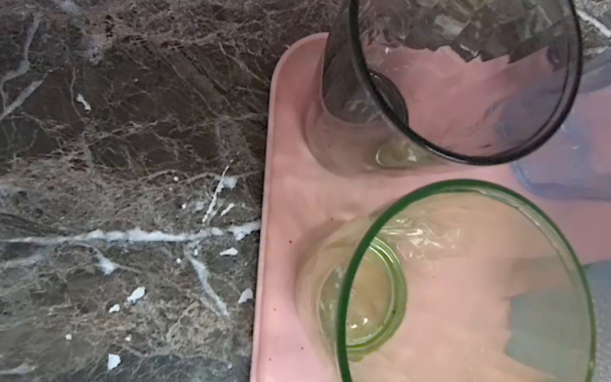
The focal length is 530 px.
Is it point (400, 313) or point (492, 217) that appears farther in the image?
point (400, 313)

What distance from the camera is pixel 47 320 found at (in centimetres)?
27.1

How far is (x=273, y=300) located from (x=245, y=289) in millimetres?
16

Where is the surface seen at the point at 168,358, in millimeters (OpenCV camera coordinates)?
(-68, 77, 280)

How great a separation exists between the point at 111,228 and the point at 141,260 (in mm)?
21

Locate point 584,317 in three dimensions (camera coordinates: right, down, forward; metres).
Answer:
(0.087, 0.036, 0.167)

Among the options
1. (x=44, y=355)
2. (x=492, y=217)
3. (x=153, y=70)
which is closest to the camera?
(x=492, y=217)

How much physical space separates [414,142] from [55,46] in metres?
0.211

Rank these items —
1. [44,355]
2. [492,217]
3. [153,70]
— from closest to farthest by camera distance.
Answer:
[492,217] → [44,355] → [153,70]

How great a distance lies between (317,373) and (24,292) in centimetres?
15.0

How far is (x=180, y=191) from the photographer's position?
0.288 metres

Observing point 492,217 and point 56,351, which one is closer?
point 492,217

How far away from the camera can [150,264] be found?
0.282 m

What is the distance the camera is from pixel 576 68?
0.572 feet

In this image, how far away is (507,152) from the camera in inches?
6.68

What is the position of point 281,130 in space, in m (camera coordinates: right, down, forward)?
(-0.013, -0.032, 0.297)

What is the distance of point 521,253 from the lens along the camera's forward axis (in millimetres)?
186

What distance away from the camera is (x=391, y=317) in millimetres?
289

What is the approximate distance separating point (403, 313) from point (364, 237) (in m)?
0.146

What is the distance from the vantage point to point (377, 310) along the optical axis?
290mm

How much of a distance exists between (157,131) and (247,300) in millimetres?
96

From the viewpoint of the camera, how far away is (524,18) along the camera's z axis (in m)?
0.191
